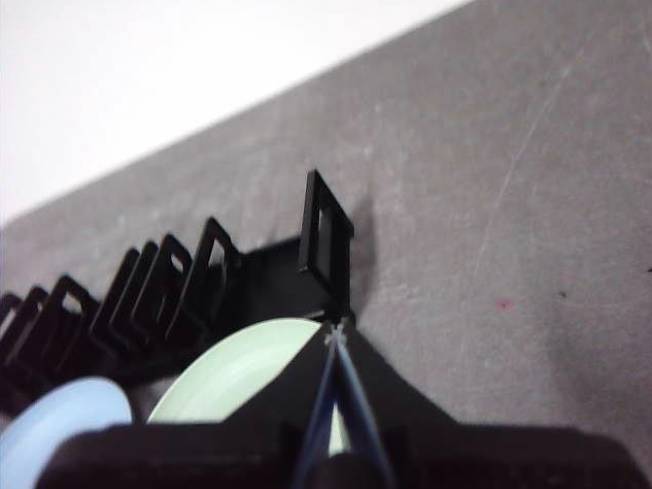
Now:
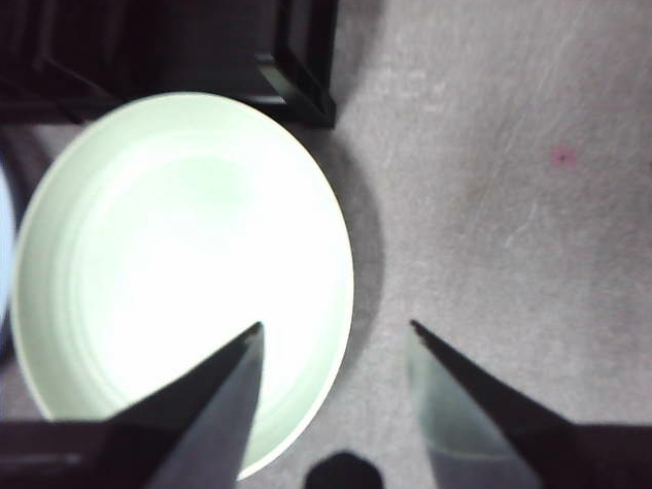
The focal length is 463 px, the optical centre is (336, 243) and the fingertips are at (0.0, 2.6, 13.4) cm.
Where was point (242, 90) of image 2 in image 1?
[297, 314]
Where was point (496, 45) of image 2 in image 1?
[445, 260]
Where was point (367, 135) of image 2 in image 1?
[377, 326]
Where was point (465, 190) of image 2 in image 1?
[447, 339]
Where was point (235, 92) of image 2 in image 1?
[292, 315]
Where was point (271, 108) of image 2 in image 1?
[316, 318]
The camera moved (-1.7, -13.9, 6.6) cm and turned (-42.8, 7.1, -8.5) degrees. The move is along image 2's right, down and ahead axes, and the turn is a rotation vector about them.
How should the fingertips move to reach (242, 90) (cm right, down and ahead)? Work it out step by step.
Match in image 1: (297, 314)
Lens distortion: small
Corrected for the turn = (297, 314) rotated by (42.8, -7.1, 8.5) degrees = (240, -86)
Shift in y = -86 − 90 = -176 px
Pixels from centre = -86 − 243 = -329 px
Depth = (focal length × move down − pixels from centre × move ahead) / shift = (463 × (-13.9) − (-329) × 6.6) / (-176) = (-6435.7 − (-2171.4)) / (-176) = -4264.3 / (-176) = 24.2 cm
Right of the camera = (x − centre x) × depth / focal length = (242 − 336) × 24.2 / 463 = -4.9 cm
Down from the camera = (y − centre y) × depth / focal length = (90 − 243) × 24.2 / 463 = -8.0 cm
From the fingertips = (right, down, depth) − fingertips = (-4.9, -8.0, 24.2) − (0.0, 2.6, 13.4) = (-4.9, -10.6, 10.8) cm
Between the fingers? no
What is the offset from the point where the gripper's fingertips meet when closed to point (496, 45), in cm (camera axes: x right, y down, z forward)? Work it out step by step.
Match in image 1: (445, 260)
Lens distortion: small
Corrected for the turn = (445, 260) rotated by (42.8, -7.1, 8.5) degrees = (433, -130)
Shift in y = -130 − 45 = -175 px
Pixels from centre = -130 − 243 = -373 px
Depth = (focal length × move down − pixels from centre × move ahead) / shift = (463 × (-13.9) − (-373) × 6.6) / (-175) = (-6435.7 − (-2461.8)) / (-175) = -3973.9 / (-175) = 22.7 cm
Right of the camera = (x − centre x) × depth / focal length = (496 − 336) × 22.7 / 463 = 7.8 cm
Down from the camera = (y − centre y) × depth / focal length = (45 − 243) × 22.7 / 463 = -9.7 cm
From the fingertips = (right, down, depth) − fingertips = (7.8, -9.7, 22.7) − (0.0, 2.6, 13.4) = (7.8, -12.3, 9.3) cm
Between the fingers? no
